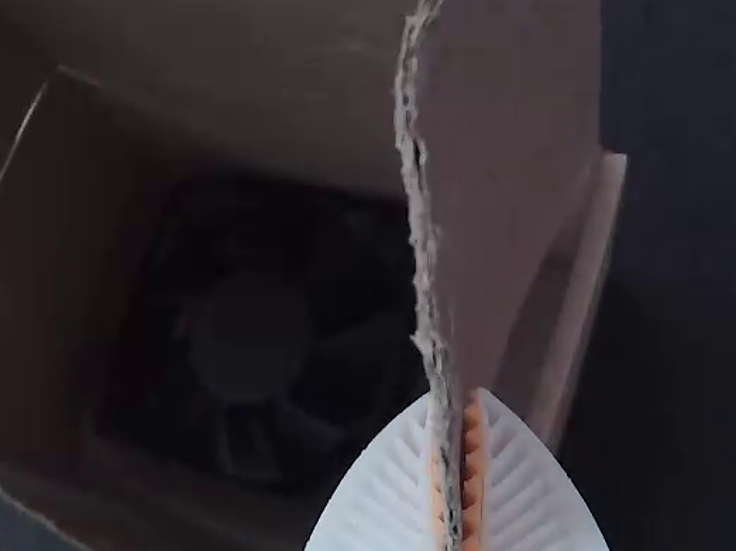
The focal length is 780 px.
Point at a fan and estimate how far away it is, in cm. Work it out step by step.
Location: (265, 355)
Edges: (239, 480), (318, 190)
Apparent size = sqrt((318 - 239)^2 + (480 - 190)^2) = 301 px
Real size: about 10.2 cm
Distance from the camera = focal length * real size / apparent size = 780 * 10.2 / 301 = 26.4 cm
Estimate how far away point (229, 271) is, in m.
0.258
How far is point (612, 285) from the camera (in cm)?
24.8
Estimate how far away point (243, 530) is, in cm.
24.6
